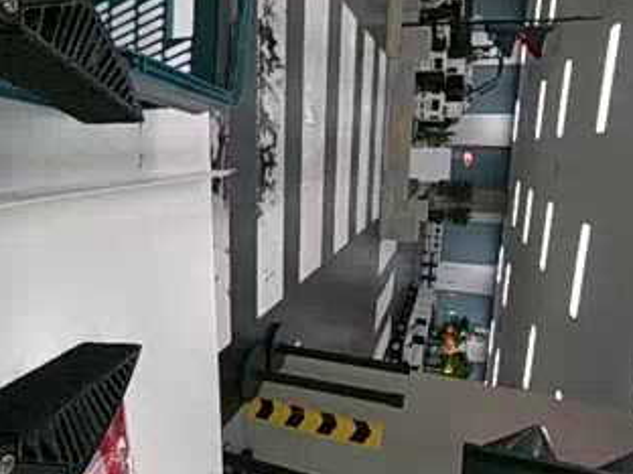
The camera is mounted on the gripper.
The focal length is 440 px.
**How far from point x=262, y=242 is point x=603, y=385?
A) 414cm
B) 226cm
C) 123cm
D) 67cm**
A)

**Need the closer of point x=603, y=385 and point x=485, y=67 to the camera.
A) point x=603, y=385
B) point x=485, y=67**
A)

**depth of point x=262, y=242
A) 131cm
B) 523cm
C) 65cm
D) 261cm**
D)

